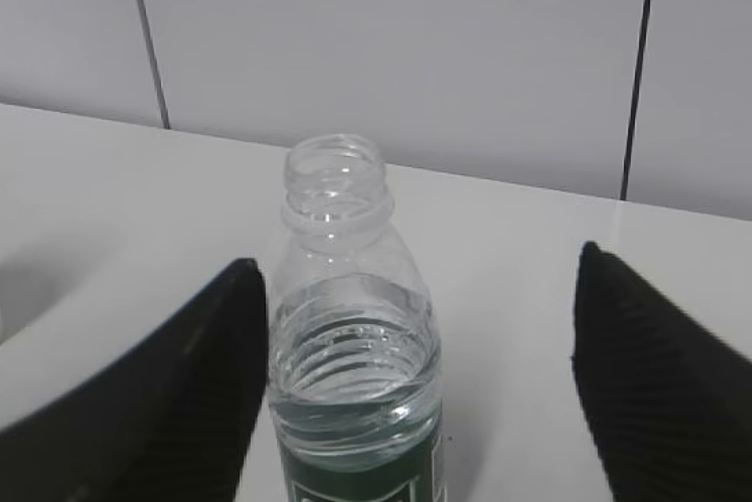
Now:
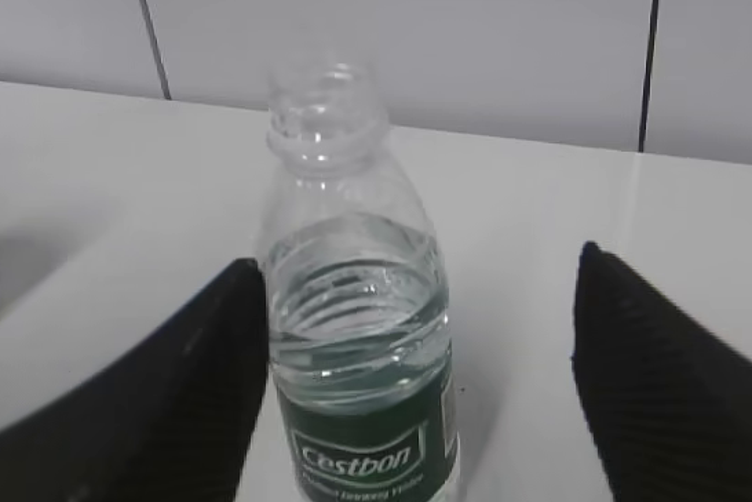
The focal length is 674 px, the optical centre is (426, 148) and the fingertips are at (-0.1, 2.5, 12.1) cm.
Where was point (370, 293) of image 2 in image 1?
[367, 350]
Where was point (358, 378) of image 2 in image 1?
[355, 432]
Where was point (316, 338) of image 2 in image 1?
[315, 397]
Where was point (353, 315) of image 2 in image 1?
[351, 371]
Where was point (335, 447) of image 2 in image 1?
[332, 500]
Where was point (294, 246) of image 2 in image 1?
[298, 305]
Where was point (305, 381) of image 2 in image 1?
[304, 432]
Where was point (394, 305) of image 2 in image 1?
[390, 363]
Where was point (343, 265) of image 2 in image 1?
[343, 323]
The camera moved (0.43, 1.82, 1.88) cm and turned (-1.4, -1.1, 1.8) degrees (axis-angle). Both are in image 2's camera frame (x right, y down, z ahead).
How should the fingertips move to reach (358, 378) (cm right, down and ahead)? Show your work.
In image 1: (355, 432)
Lens distortion: small
Corrected for the turn = (355, 432) rotated by (1.4, 1.1, -1.8) degrees = (377, 414)
Shift in y = 414 − 378 = 36 px
Pixels from centre = 414 − 148 = 266 px
Depth = (focal length × move down − pixels from centre × move ahead) ÷ shift = (674 × 1.82 − 266 × 1.88) ÷ 36 = (1226.68 − 500.08) ÷ 36 = 726.6 ÷ 36 = 20.2 cm
Right of the camera = (x − centre x) × depth ÷ focal length = (358 − 426) × 20.2 ÷ 674 = -2.0 cm
Down from the camera = (y − centre y) × depth ÷ focal length = (378 − 148) × 20.2 ÷ 674 = 6.9 cm
Offset = (right, down, depth) − fingertips = (-2.0, 6.9, 20.2) − (-0.1, 2.5, 12.1) = (-1.9, 4.4, 8.1) cm
Between the fingers? no
